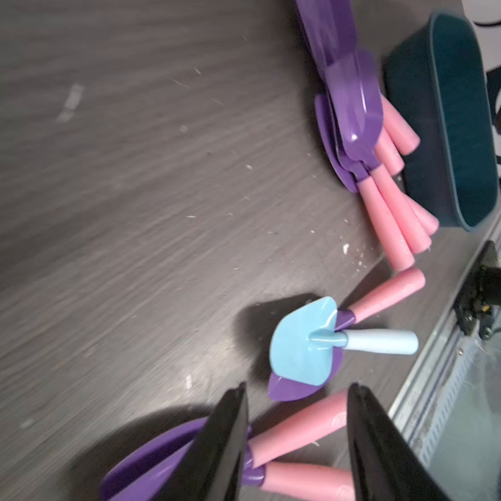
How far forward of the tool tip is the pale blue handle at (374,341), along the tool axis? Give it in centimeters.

About 15.0 centimeters.

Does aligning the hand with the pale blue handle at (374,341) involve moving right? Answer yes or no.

Yes.

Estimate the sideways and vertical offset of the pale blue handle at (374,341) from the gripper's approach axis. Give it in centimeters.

Right by 8.2 centimeters; down by 12.1 centimeters.

